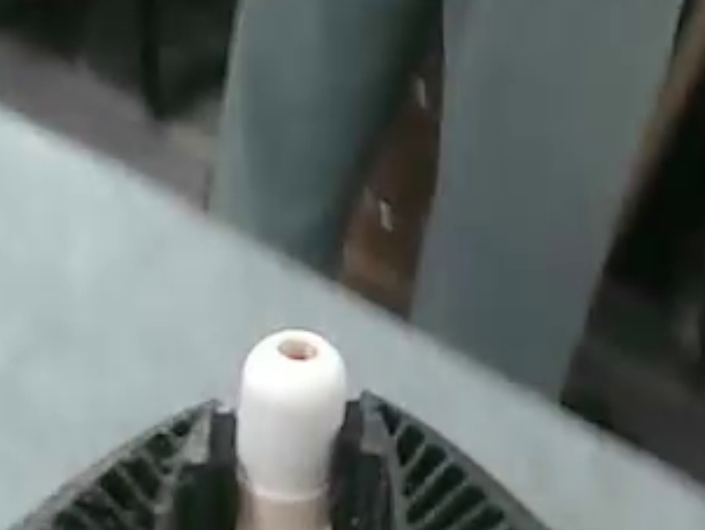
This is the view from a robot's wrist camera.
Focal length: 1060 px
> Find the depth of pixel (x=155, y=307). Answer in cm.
58.3 cm from the camera.
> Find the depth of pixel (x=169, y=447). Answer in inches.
Close to 4.8 in.
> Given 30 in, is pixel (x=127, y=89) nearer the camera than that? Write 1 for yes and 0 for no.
0
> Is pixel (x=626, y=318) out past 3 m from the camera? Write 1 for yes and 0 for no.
0
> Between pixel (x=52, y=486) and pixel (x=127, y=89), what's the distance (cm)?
Looks like 148.8 cm.
